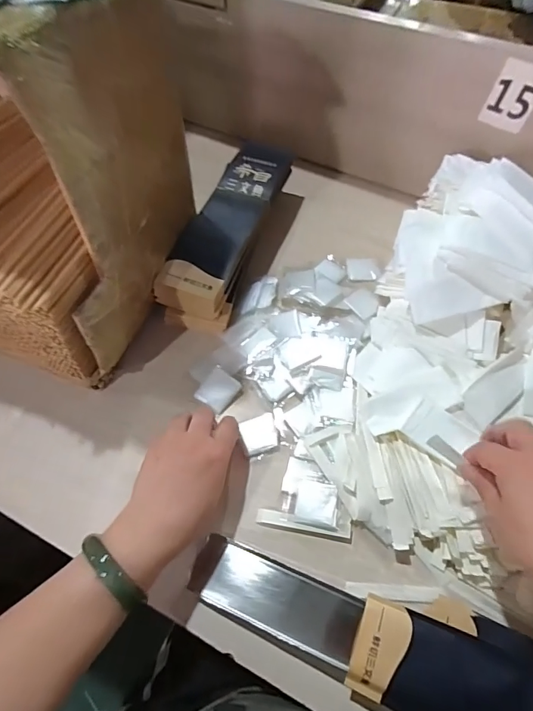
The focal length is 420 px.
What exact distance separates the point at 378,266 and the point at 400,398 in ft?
0.666

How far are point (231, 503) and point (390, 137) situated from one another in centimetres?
52.1

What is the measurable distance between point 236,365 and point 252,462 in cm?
11.0

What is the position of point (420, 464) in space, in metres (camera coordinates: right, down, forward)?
(0.153, 0.109, 0.422)

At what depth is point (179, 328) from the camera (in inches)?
21.01

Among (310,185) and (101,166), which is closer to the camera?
(101,166)

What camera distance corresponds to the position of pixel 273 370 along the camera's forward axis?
0.484 metres

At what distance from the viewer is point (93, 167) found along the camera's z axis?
340mm

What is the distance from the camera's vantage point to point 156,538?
34.0 centimetres

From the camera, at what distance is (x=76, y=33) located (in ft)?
0.959

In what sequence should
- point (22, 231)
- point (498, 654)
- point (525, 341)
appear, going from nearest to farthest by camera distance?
point (498, 654) < point (22, 231) < point (525, 341)

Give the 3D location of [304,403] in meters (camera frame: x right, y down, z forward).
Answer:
(0.042, 0.053, 0.469)

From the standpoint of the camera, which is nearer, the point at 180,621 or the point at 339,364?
the point at 180,621

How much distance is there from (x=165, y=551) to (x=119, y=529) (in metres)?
0.041

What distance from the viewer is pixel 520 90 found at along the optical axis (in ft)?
1.520

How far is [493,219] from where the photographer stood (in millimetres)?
449

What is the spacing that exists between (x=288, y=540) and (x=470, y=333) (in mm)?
290

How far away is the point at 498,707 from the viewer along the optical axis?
0.319 meters

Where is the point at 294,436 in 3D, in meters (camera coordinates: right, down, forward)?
(0.030, 0.086, 0.453)

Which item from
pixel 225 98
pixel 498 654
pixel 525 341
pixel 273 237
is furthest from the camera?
pixel 225 98

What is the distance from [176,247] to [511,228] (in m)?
0.368

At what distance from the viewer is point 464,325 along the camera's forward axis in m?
0.464

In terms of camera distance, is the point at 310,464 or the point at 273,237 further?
the point at 273,237
